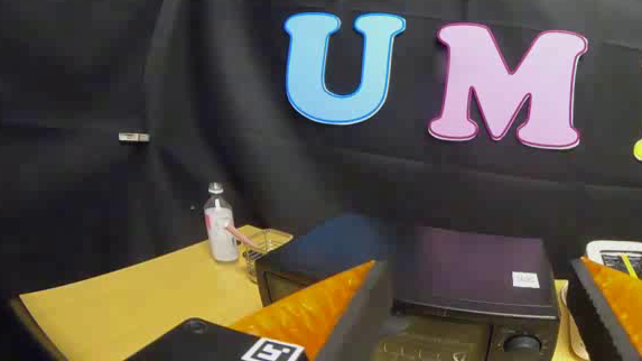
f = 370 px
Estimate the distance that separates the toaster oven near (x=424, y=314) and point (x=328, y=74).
28.7 inches
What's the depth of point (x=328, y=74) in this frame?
35.2 inches
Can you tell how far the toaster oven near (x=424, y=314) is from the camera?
12.6 inches
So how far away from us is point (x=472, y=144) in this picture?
30.8 inches
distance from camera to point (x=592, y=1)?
23.2 inches
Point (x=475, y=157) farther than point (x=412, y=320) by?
18.0 inches
